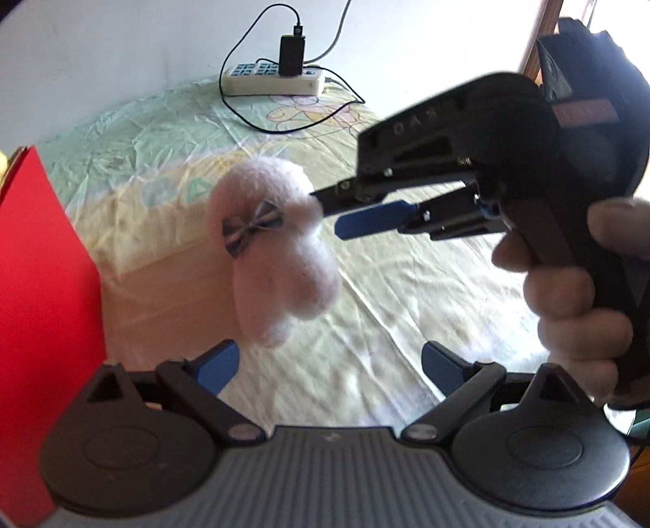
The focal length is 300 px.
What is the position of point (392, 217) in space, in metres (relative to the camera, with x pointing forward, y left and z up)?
(0.181, -0.035, 0.032)

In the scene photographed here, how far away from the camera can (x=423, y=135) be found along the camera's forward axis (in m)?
0.11

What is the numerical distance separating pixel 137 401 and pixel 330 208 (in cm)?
13.0

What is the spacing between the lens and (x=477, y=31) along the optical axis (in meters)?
0.62

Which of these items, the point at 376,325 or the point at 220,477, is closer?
the point at 220,477

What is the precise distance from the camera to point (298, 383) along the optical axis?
0.562 ft

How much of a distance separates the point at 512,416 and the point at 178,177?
0.32 metres

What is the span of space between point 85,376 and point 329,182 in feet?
0.86

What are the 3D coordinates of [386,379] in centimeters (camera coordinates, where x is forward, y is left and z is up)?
(17.9, -3.2, -6.9)

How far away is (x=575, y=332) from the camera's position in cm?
8.4

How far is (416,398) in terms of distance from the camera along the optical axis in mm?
173

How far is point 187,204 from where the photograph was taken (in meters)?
0.25

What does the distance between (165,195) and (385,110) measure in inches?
26.64

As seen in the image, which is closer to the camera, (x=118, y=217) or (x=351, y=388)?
(x=351, y=388)

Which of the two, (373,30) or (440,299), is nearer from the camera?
(440,299)

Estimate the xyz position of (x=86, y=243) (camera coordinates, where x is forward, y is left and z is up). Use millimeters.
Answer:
(208, 229, 24)

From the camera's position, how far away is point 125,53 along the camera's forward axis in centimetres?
32.3

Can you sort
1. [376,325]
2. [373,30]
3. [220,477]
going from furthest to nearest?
[373,30] → [376,325] → [220,477]

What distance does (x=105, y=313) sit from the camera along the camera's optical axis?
17.6 centimetres

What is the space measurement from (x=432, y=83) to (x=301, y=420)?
90.1cm

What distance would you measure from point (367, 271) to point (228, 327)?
109 mm

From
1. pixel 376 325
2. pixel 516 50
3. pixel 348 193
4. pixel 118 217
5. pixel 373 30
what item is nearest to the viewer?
pixel 348 193

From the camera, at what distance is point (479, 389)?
7.6 centimetres
